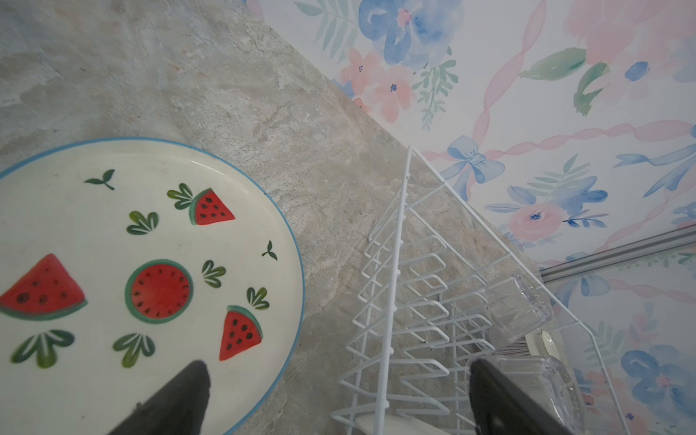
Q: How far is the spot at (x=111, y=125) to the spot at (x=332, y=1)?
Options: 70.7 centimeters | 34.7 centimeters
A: 34.7 centimeters
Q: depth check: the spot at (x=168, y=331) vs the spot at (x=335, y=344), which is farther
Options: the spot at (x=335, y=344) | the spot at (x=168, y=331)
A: the spot at (x=335, y=344)
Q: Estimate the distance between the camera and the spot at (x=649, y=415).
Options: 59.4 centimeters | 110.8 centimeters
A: 59.4 centimeters
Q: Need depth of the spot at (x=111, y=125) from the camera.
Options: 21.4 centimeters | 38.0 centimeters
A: 21.4 centimeters
